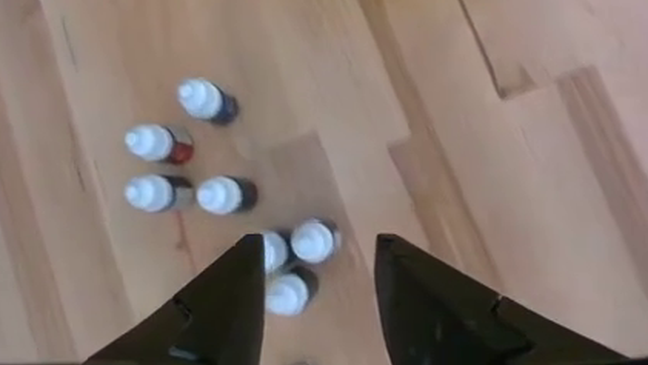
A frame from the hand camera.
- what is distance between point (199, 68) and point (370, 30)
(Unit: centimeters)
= 9.5
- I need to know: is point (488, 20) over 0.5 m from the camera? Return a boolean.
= False
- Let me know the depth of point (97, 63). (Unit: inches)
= 11.2
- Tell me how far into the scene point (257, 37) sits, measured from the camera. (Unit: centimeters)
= 26.7
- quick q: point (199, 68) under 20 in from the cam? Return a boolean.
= True
